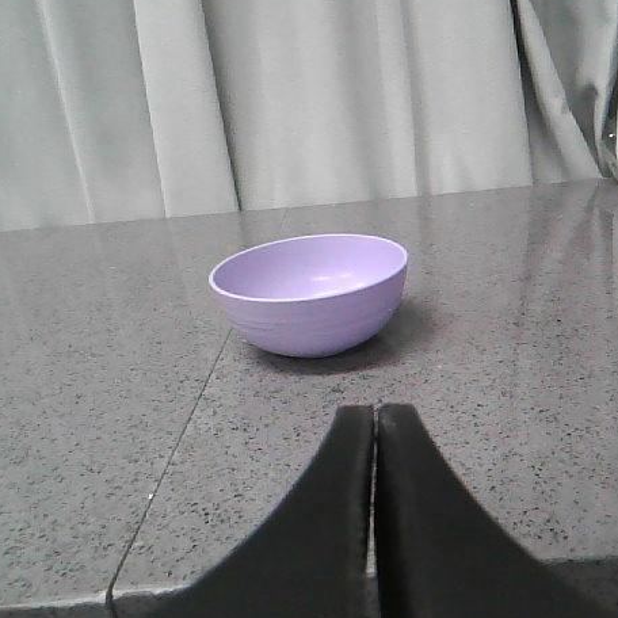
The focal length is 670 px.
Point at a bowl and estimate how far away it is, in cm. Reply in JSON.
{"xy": [286, 277], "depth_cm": 50.8}
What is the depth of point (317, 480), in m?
0.090
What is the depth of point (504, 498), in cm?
30.2
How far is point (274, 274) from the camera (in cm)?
50.4
